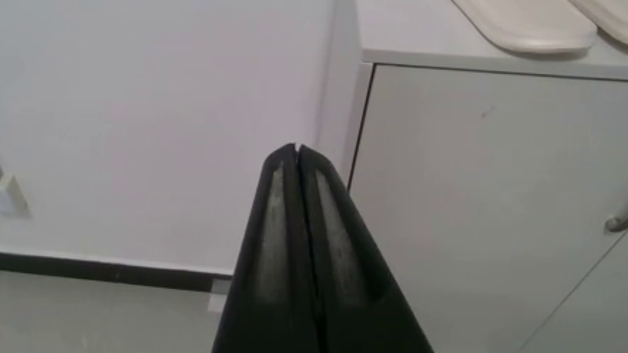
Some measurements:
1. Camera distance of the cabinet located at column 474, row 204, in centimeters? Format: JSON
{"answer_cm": 30.2}
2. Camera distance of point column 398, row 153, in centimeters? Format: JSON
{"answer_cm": 26.8}
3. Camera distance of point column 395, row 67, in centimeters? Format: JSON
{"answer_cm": 22.8}
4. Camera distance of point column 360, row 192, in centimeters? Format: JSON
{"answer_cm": 29.0}
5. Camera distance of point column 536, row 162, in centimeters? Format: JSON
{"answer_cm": 27.9}
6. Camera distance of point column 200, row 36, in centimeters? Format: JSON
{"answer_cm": 44.9}
